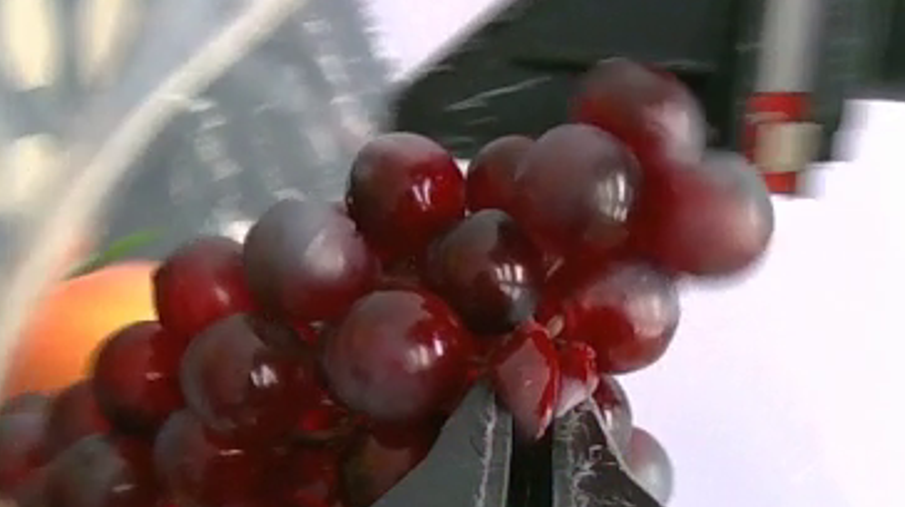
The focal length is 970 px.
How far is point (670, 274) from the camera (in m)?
0.151
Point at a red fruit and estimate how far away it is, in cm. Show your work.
Location: (202, 289)
Edge pixels: (155, 306), (243, 264)
Size in pixels = √((243 − 155)² + (306 − 264)²) = 98 px
Real size ≈ 1.5 cm
Depth = focal length × real size ÷ size in pixels = 970 × 1.5 ÷ 98 = 14.8 cm
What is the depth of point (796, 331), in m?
0.711
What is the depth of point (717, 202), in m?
0.147
